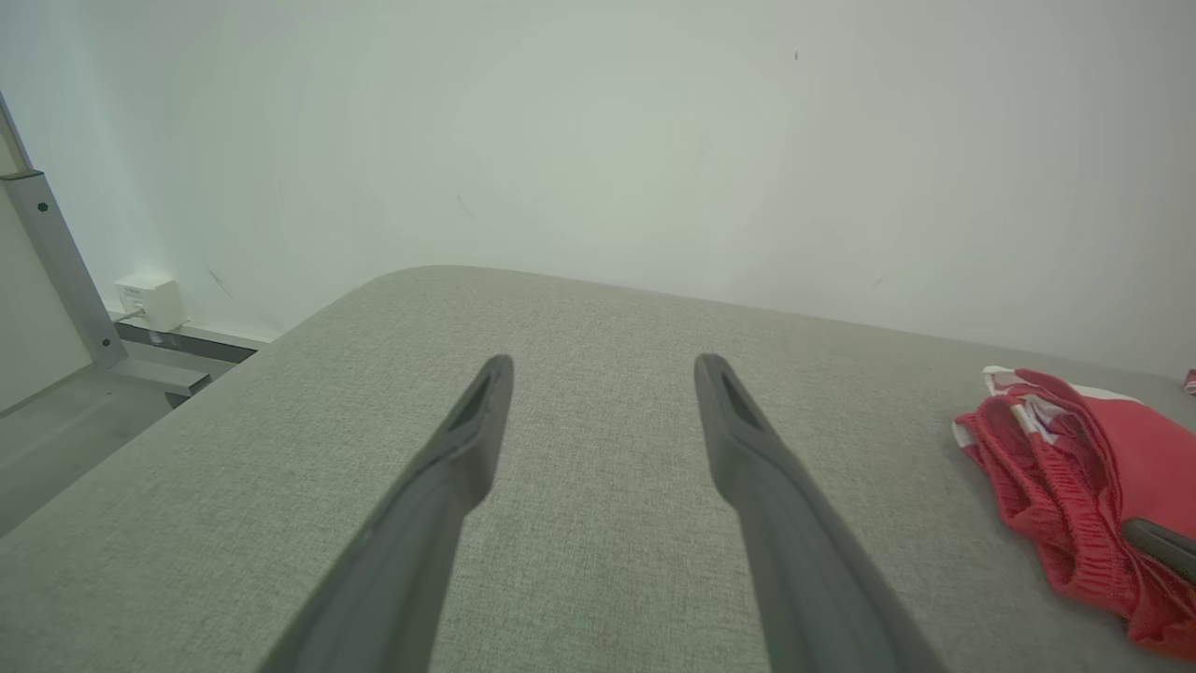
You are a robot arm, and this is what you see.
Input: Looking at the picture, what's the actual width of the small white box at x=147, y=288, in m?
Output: About 0.097 m, judging by the image.
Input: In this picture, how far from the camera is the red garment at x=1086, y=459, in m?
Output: Looks like 0.218 m.
